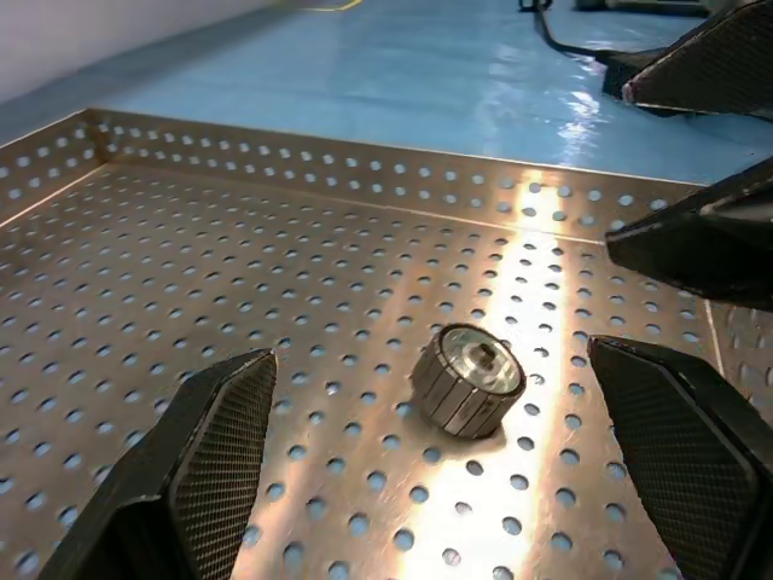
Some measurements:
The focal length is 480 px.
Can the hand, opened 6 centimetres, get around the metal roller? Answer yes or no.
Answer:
Yes
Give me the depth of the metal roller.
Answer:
The camera is 17.3 centimetres from the metal roller.
